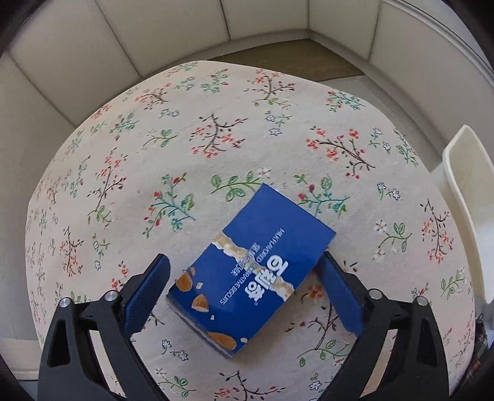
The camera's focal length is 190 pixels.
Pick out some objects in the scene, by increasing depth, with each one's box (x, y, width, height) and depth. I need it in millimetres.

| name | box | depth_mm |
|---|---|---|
| blue biscuit box | [167, 184, 168, 172] | 100 |
| brown floor mat | [212, 39, 152, 42] | 583 |

